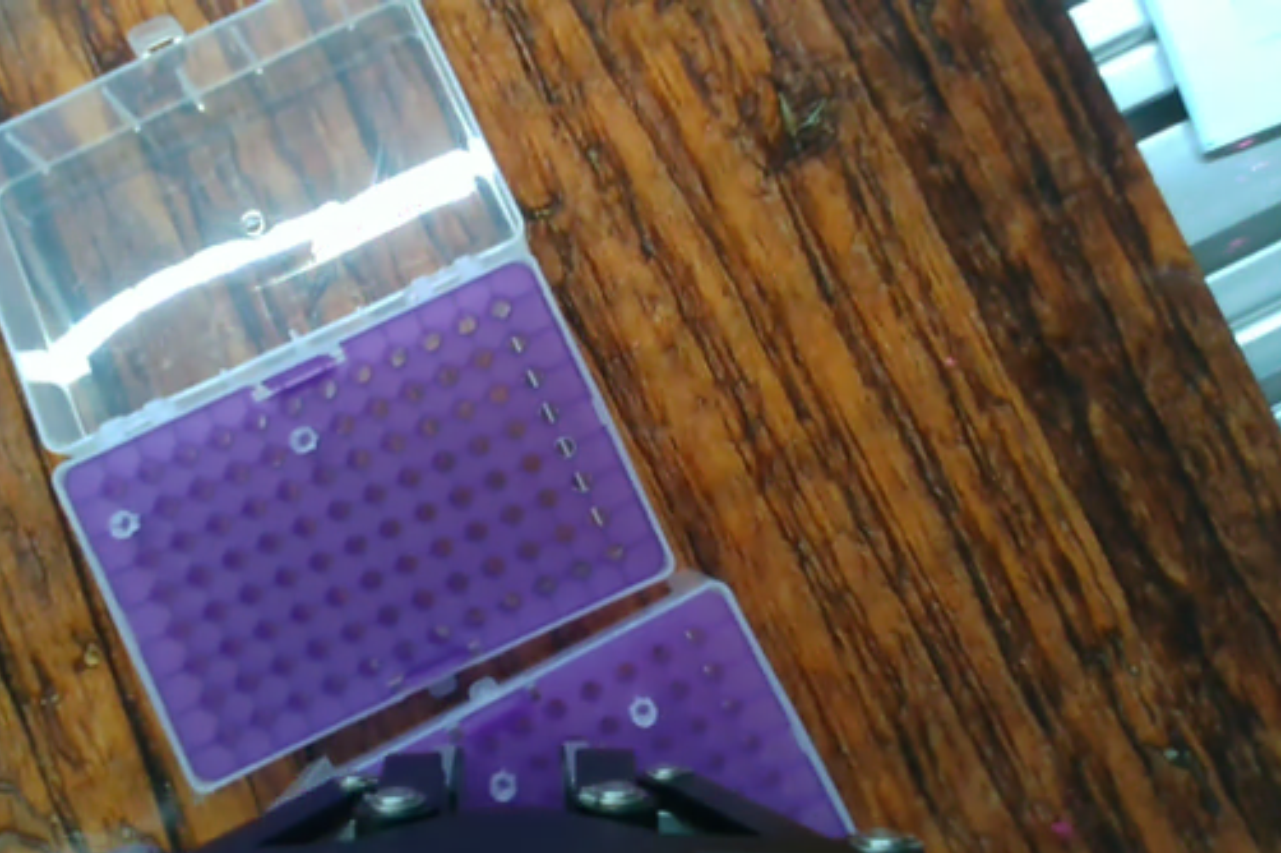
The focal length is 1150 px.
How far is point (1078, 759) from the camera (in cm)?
30.5
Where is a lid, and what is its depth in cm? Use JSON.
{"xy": [223, 203], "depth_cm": 31.1}
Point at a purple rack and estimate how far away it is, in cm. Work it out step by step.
Pixel: (381, 514)
Opposite edges: (122, 634), (605, 413)
Span in the image = √((605 − 122)² + (634 − 413)²) = 531 px
True span ≈ 12.1 cm
Distance = focal length × true span ÷ span in the image = 1150 × 12.1 ÷ 531 = 26.2 cm
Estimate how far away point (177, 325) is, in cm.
31.0
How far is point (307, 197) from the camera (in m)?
0.311
